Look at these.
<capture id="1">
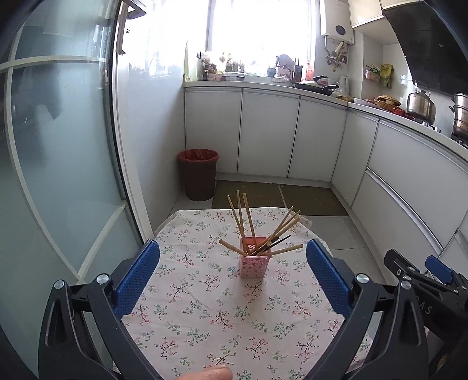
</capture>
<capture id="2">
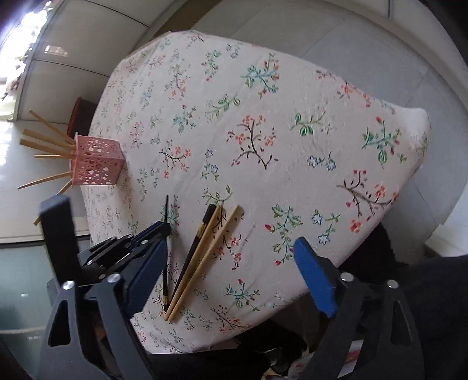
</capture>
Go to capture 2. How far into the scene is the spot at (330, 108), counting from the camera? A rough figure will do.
13 cm
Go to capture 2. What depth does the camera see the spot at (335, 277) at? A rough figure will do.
7 cm
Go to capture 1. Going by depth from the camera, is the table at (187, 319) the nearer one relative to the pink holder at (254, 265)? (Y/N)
Y
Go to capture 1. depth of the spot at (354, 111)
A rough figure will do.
97 cm
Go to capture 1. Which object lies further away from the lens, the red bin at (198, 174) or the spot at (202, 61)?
The spot at (202, 61)
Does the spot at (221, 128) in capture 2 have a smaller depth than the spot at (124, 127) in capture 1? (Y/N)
Y
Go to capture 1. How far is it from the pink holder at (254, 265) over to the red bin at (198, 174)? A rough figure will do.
78 cm
